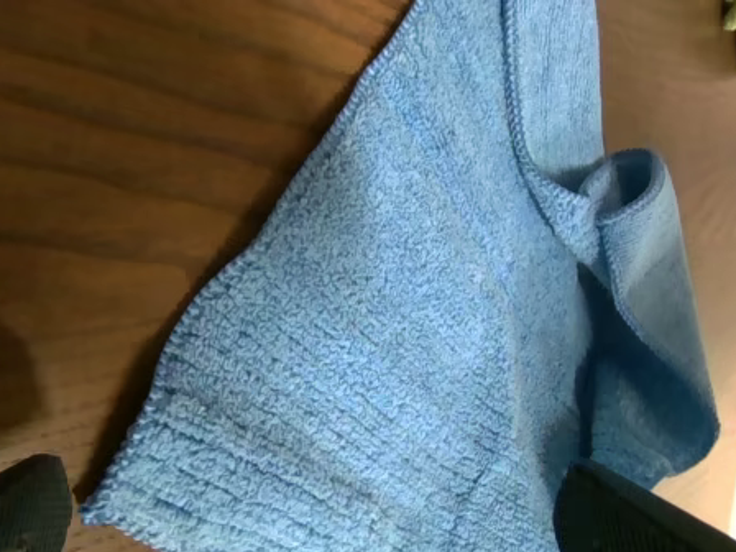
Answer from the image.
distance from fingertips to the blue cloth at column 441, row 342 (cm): 9.8
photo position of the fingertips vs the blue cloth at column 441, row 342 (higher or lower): lower
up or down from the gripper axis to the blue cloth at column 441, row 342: down
